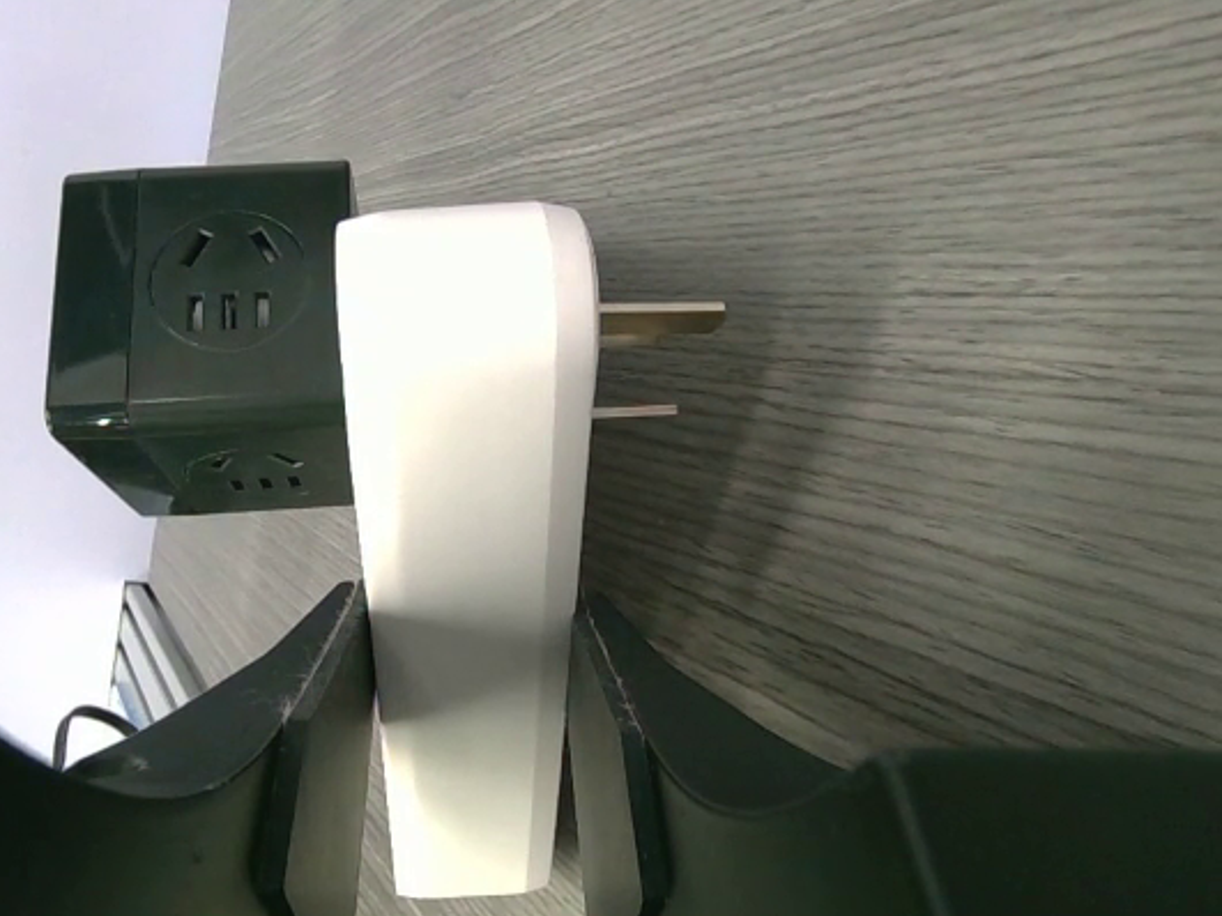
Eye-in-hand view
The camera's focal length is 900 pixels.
Q1. Pulling the black cube adapter at (194, 357) toward the side edge of the photo it's farthest from: left or right?
A1. right

Q2. Moving the center of a region of interest from the white socket block at (470, 307) over to the black cube adapter at (194, 357), is the horizontal move to the right or left?
A2. left

